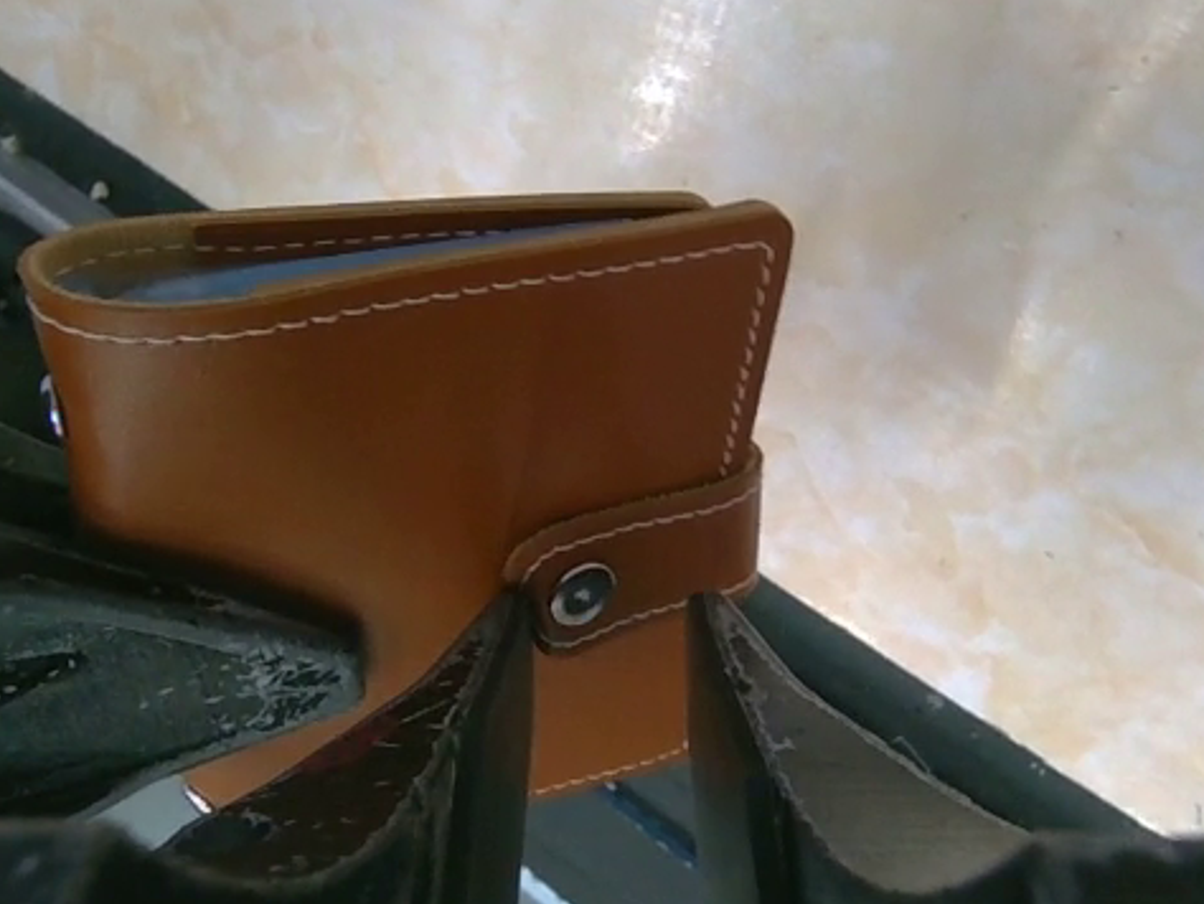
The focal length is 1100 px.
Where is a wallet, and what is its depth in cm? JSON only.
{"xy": [407, 399], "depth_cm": 11.6}
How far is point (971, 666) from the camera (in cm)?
27.1
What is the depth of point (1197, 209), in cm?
21.1
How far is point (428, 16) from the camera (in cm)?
28.3
